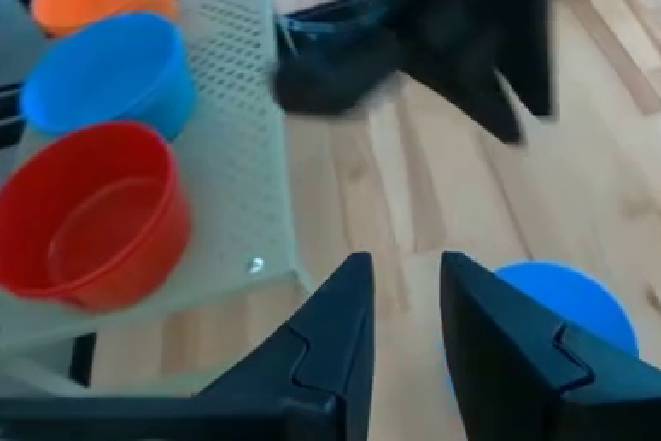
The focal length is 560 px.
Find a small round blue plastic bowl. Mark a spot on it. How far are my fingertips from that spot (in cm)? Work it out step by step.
Where the fingertips would meet: at (419, 284), depth: about 10.9 cm
Small round blue plastic bowl: at (113, 72), depth: about 41.4 cm
Ahead = object depth - fingertip depth = 41.4 - 10.9 = 30.5 cm
Right of the fingertips: about -19.8 cm
Down from the fingertips: about -10.6 cm
Distance = sqrt(ahead^2 + right^2 + down^2) = sqrt(30.5^2 + (-19.8)^2 + (-10.6)^2) = 37.9 cm
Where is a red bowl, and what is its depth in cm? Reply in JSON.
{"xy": [86, 226], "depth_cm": 36.1}
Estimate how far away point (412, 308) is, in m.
0.438
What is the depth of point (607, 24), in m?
0.575
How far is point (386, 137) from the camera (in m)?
0.550
